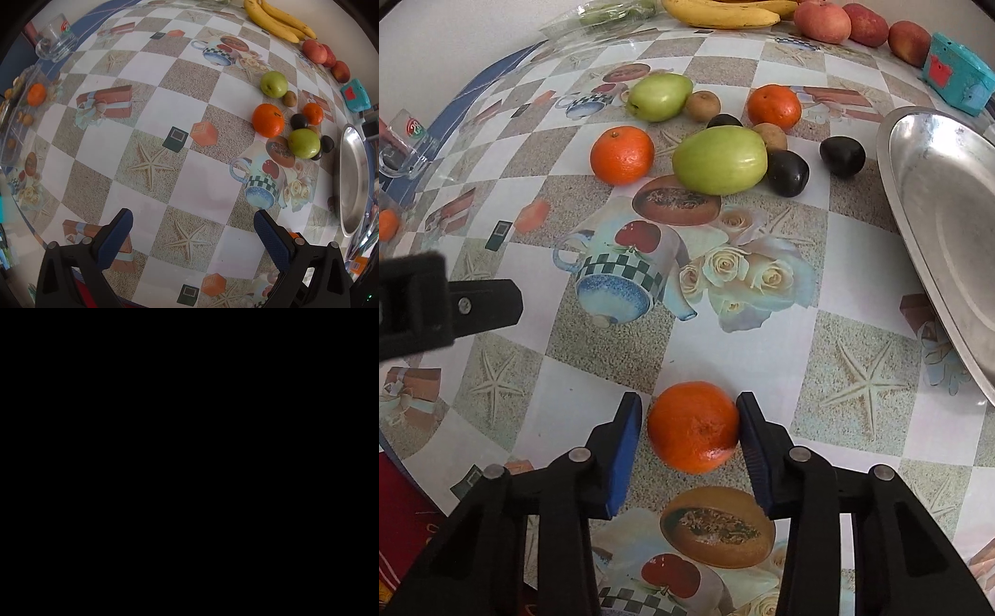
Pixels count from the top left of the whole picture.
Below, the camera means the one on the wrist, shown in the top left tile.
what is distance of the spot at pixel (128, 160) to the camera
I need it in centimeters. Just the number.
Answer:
15
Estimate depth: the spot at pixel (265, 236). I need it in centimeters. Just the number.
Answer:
9
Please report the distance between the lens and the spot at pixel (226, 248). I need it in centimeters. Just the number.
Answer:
14
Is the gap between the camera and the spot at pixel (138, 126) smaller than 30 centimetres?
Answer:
yes
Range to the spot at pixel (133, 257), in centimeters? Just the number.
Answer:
13
